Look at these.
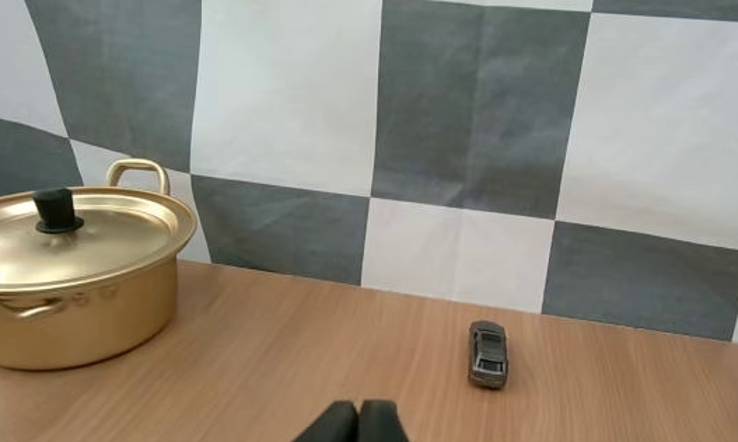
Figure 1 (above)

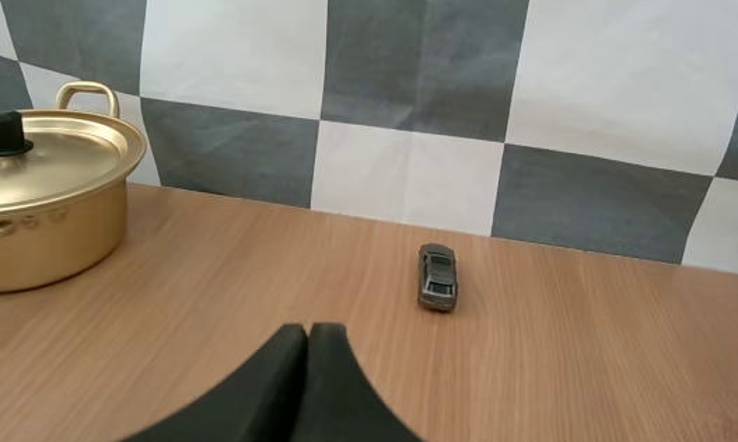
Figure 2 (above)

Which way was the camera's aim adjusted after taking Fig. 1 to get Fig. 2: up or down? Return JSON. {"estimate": "down"}
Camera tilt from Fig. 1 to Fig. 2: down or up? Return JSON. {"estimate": "down"}
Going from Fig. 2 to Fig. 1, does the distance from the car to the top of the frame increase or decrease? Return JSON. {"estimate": "increase"}
